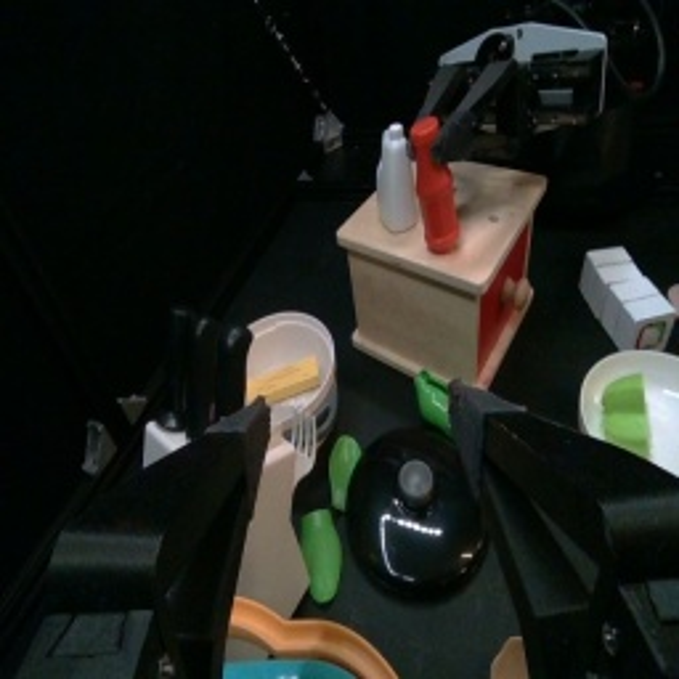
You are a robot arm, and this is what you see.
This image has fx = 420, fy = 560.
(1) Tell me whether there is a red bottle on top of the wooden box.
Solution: Yes, a red bottle is standing on top of the wooden box.
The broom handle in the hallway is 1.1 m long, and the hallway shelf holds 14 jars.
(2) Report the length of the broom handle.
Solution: The broom handle is 1.1 m long.
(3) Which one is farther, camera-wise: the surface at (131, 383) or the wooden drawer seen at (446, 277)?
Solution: The surface at (131, 383)
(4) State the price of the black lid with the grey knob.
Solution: Can't tell from the photo.
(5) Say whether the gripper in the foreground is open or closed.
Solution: The gripper is open.
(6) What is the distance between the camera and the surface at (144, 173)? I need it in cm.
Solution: ~41.0cm
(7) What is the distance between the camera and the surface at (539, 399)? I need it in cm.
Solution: ~38.2cm
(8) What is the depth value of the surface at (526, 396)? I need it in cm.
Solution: ~38.6cm
